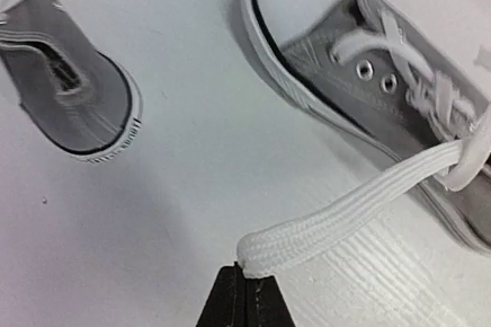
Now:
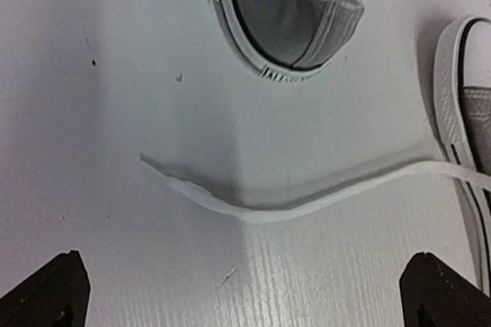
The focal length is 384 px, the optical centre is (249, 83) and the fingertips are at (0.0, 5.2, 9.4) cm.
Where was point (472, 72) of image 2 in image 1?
[278, 28]
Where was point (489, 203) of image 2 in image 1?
[381, 142]
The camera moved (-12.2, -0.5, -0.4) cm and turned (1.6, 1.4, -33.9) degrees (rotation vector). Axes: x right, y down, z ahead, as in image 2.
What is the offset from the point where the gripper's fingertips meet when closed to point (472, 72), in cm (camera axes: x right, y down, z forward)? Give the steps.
Same point in image 1: (278, 28)
Lens distortion: too large to triangulate
Depth by eye ≈ 22.3 cm
Right of the camera ≈ 14.6 cm
Down from the camera ≈ -0.7 cm
From the fingertips = (right, down, depth) − fingertips = (14.6, -0.7, 22.3) − (0.0, 5.2, 9.4) = (14.6, -5.9, 12.9) cm
Is that point where the fingertips would close? no
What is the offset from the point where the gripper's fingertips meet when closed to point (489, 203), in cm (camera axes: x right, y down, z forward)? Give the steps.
Same point in image 1: (381, 142)
Lens distortion: too large to triangulate
Depth by eye ≈ 21.1 cm
Right of the camera ≈ 15.8 cm
Down from the camera ≈ 7.9 cm
From the fingertips = (right, down, depth) − fingertips = (15.8, 7.9, 21.1) − (0.0, 5.2, 9.4) = (15.8, 2.7, 11.7) cm
Is that point where the fingertips would close? no
